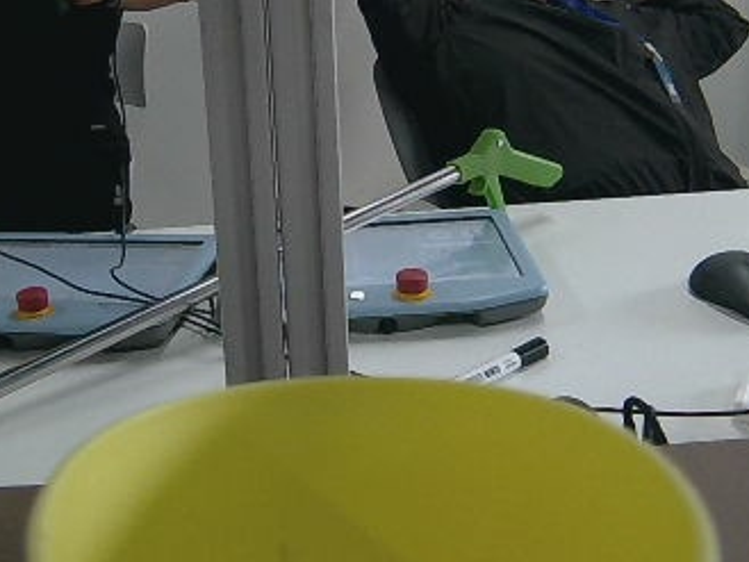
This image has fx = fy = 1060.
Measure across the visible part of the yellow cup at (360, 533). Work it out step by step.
Real size ≈ 6.7 cm
Opposite edges: (30, 533), (713, 533)
Size in the image = 713 - 30 = 683 px
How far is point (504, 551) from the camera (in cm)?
13.0
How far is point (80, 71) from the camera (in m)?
1.468
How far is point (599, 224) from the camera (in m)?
1.184
